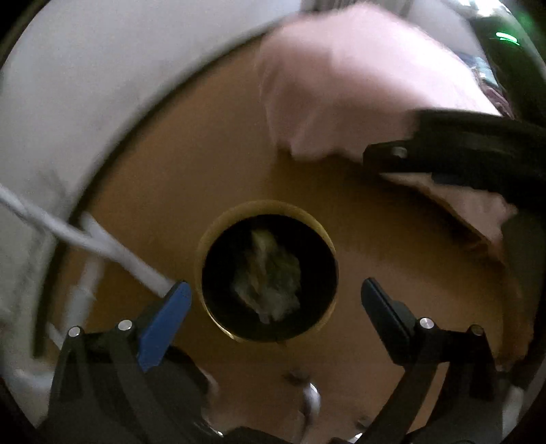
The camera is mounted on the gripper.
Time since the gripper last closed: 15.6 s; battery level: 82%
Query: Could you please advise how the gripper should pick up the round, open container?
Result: Pinch it gently by the rim and keep it upright so that nothing falls out.
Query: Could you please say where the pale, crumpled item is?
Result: Inside the round container
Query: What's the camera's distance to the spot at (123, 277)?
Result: 0.503 metres
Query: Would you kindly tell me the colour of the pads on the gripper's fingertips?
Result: The pads on the fingertips are blue.
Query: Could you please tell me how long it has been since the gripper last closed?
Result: 15.6 s
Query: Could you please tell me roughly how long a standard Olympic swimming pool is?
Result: 50 metres
